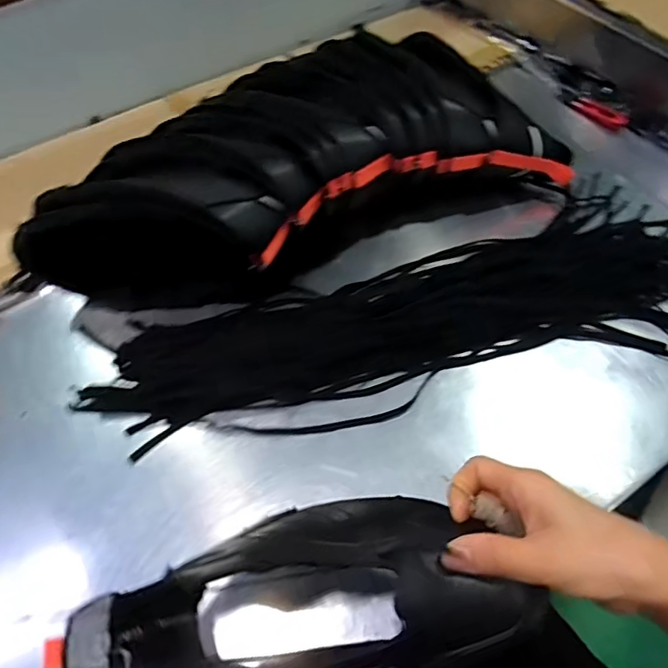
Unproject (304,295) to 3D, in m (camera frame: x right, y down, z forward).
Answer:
(-0.028, -0.038, 0.528)

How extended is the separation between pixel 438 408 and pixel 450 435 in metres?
0.026

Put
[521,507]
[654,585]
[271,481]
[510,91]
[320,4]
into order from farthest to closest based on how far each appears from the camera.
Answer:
[320,4], [510,91], [271,481], [521,507], [654,585]

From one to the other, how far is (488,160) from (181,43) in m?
0.585

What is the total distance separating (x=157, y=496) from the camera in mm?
445

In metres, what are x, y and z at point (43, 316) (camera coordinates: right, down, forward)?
(-0.281, -0.018, 0.545)

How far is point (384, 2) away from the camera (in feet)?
2.639

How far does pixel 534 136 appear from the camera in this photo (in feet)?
1.761

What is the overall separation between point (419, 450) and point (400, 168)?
26.9 cm

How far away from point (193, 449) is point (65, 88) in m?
0.698

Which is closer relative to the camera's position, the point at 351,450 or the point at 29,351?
the point at 351,450

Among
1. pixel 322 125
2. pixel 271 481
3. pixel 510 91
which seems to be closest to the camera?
pixel 271 481

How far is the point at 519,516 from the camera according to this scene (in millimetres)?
308

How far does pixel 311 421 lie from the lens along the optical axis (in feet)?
1.528

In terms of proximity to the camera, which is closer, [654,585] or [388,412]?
[654,585]

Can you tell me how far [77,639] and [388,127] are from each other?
0.460 meters

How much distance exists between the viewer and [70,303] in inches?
21.41

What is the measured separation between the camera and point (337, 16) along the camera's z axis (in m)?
0.839

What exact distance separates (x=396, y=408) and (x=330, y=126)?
0.262 metres

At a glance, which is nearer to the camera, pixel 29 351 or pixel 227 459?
pixel 227 459

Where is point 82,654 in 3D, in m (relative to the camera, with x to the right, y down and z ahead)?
(-0.132, 0.170, 0.298)

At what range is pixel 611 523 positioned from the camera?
0.287 meters

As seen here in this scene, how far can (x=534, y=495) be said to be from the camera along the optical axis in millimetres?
303
